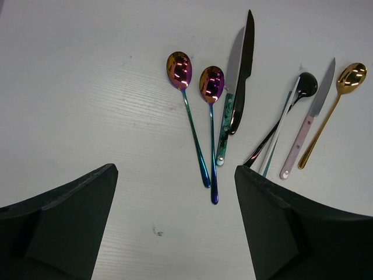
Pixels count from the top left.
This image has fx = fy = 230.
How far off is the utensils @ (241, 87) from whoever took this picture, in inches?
I'd estimate 14.2 inches.
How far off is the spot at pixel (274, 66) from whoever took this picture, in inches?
I'd estimate 14.9 inches.
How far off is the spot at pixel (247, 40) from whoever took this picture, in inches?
I'd estimate 14.6 inches.
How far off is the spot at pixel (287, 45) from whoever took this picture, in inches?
I'd estimate 15.1 inches.
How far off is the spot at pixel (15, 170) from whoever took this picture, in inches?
I'd estimate 12.1 inches.
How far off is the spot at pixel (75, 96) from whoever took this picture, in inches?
I'd estimate 12.9 inches.
